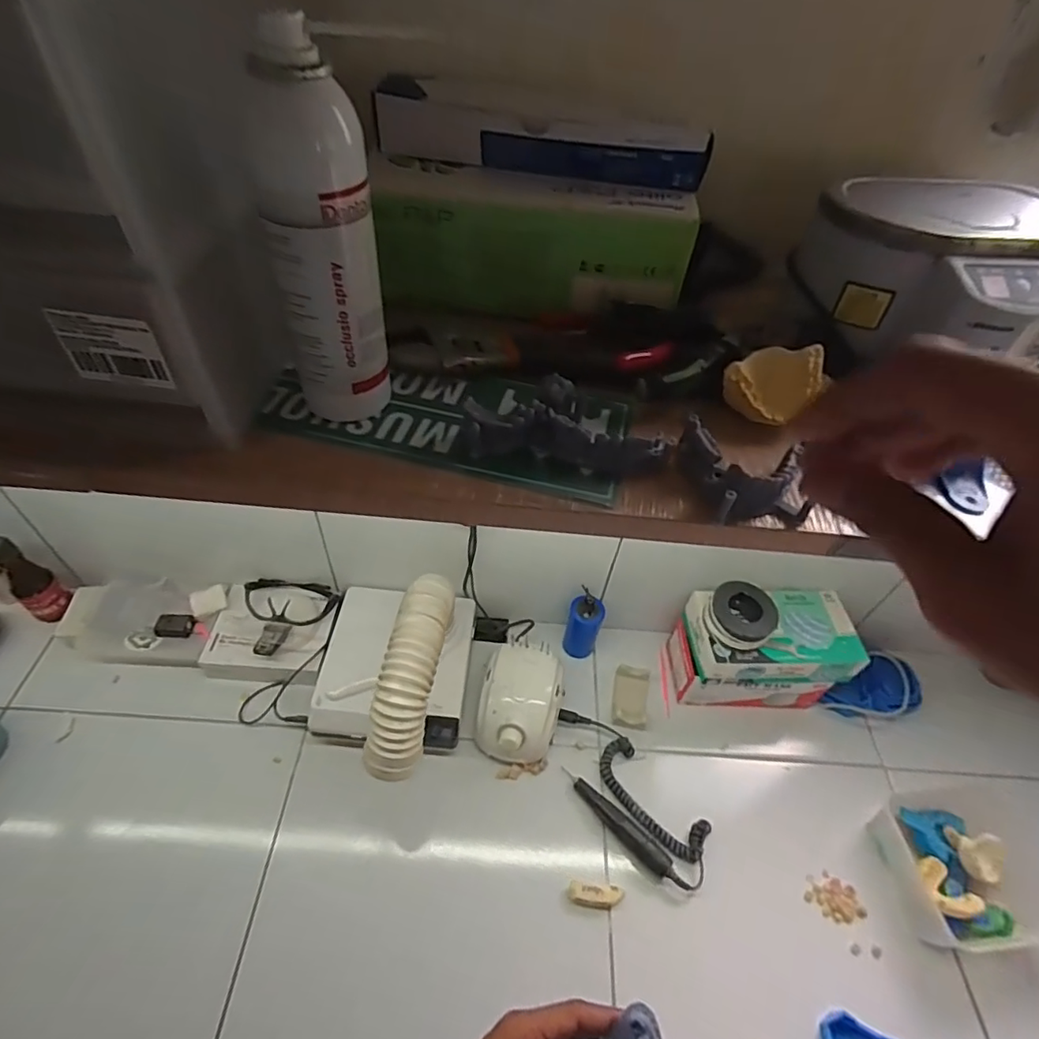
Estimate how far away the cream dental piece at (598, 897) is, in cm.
66.3
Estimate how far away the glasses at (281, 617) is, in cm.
83.7
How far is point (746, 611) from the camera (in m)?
0.739
